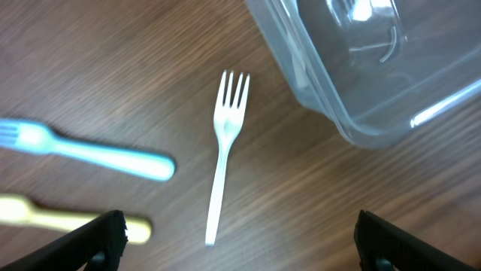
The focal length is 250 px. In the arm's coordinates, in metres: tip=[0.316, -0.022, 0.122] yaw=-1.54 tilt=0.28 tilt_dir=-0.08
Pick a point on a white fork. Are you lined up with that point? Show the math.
White fork: at (229, 114)
Spot straight below the gripper: (235, 146)
Error right in the picture: about -0.006 m
Error up in the picture: about 0.030 m
Picture right, in the arm's axes = (cos(yaw), sin(yaw)) = (cos(-1.54), sin(-1.54)) = (0.031, -1.000)
Picture up, in the arm's axes = (-sin(yaw), cos(yaw)) = (1.000, 0.031)
Move = error right * picture right + error up * picture up = -0.006 * (0.031, -1.000) + 0.030 * (1.000, 0.031) = (0.030, 0.007) m
Target = tip + move = (0.316, -0.022) + (0.030, 0.007) = (0.346, -0.015) m
Length of the move = sqrt(0.030^2 + 0.007^2) = 0.031 m
Lined up (within 0.02 m)? 0.031 >= 0.02, so no
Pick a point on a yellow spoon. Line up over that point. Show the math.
Yellow spoon: at (20, 214)
Spot straight below the gripper: (235, 146)
Error right in the picture: about -0.195 m
Error up in the picture: about -0.061 m
Picture right, in the arm's axes = (cos(yaw), sin(yaw)) = (cos(-1.54), sin(-1.54)) = (0.031, -1.000)
Picture up, in the arm's axes = (-sin(yaw), cos(yaw)) = (1.000, 0.031)
Move = error right * picture right + error up * picture up = -0.195 * (0.031, -1.000) + (-0.061) * (1.000, 0.031) = (-0.067, 0.193) m
Target = tip + move = (0.316, -0.022) + (-0.067, 0.193) = (0.249, 0.171) m
Length of the move = sqrt((-0.067)^2 + 0.193^2) = 0.204 m
Lined up already (within 0.02 m)? 0.204 >= 0.02, so no
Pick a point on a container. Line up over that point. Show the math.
Container: at (378, 57)
Spot straight below the gripper: (235, 146)
Error right in the picture: about 0.128 m
Error up in the picture: about 0.081 m
Picture right, in the arm's axes = (cos(yaw), sin(yaw)) = (cos(-1.54), sin(-1.54)) = (0.031, -1.000)
Picture up, in the arm's axes = (-sin(yaw), cos(yaw)) = (1.000, 0.031)
Move = error right * picture right + error up * picture up = 0.128 * (0.031, -1.000) + 0.081 * (1.000, 0.031) = (0.085, -0.125) m
Target = tip + move = (0.316, -0.022) + (0.085, -0.125) = (0.401, -0.147) m
Length of the move = sqrt(0.085^2 + (-0.125)^2) = 0.151 m
Lined up already (within 0.02 m)? 0.151 >= 0.02, so no
